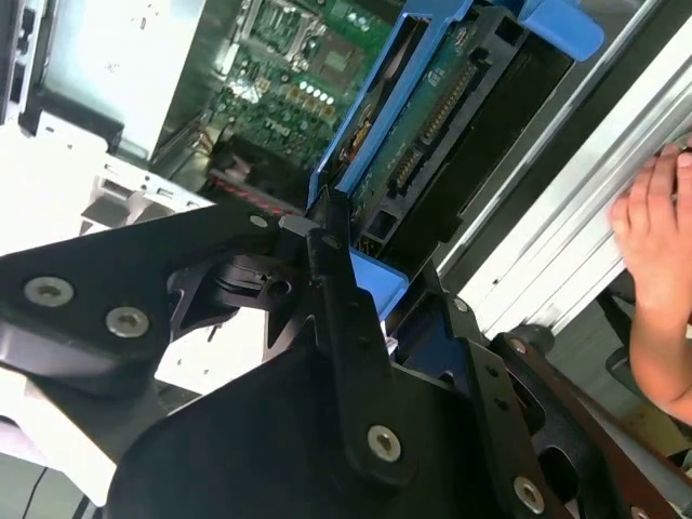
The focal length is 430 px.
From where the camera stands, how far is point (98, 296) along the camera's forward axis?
71 millimetres

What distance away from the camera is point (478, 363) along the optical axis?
0.097 m

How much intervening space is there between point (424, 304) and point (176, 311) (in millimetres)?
75

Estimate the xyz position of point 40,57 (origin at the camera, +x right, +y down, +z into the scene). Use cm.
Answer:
(-19.1, -12.5, 26.7)

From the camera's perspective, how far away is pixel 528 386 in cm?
11.2

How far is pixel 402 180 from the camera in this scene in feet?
0.424

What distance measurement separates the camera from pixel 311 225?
13.2 cm

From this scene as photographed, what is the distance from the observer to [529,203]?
1.031 feet

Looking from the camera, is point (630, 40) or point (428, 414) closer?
point (428, 414)

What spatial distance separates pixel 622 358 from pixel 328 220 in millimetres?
791

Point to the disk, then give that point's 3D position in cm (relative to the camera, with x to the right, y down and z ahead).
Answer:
[434, 141], at (2.6, -3.3, 12.2)

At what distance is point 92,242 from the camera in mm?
80

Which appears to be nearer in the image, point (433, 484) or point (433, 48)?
point (433, 484)

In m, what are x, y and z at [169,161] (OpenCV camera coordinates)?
(-0.143, -0.077, 0.347)

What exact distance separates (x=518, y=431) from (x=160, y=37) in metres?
0.294

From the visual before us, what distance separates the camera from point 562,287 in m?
0.573

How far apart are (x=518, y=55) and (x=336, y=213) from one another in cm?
6.8

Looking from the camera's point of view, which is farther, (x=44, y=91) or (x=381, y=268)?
(x=44, y=91)
